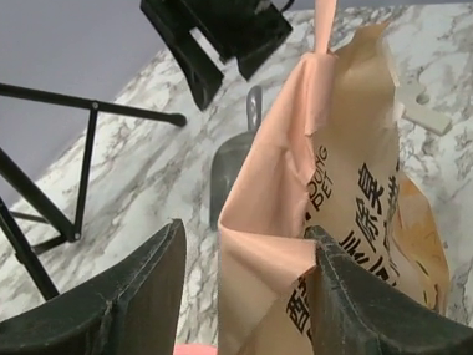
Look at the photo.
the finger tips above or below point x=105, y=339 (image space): above
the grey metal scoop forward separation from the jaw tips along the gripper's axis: 12.0 in
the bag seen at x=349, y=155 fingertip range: 3.9 in
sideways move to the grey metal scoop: 1.4 in left
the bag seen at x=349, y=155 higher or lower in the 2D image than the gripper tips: higher
